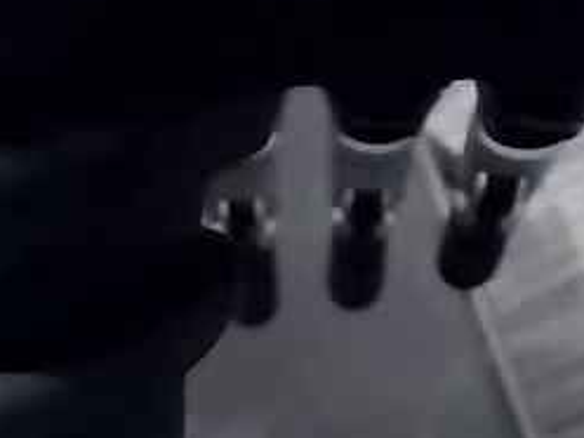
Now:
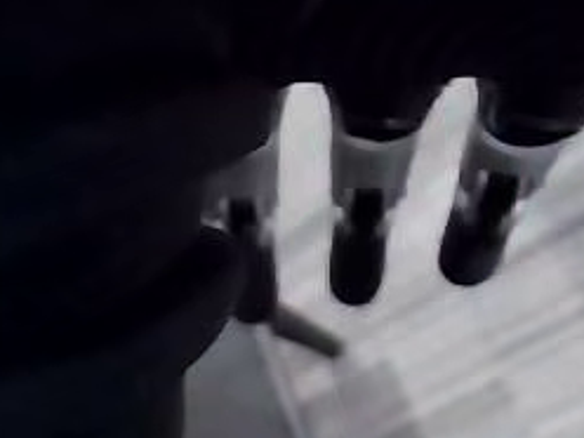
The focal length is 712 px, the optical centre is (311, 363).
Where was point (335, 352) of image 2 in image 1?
hidden
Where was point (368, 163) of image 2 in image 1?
on the gripper
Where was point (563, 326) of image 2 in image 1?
out of view
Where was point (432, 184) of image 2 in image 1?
out of view
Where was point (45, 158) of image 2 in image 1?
on the gripper
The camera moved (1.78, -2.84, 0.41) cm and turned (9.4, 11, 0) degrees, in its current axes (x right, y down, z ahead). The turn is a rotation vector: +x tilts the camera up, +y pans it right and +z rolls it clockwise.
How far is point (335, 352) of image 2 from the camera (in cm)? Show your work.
Match in image 1: hidden, so can't triangulate
Depth ~ 70.1 cm
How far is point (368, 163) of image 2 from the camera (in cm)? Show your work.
Match in image 1: it moves with the camera, so can't triangulate
Depth ~ 14.3 cm
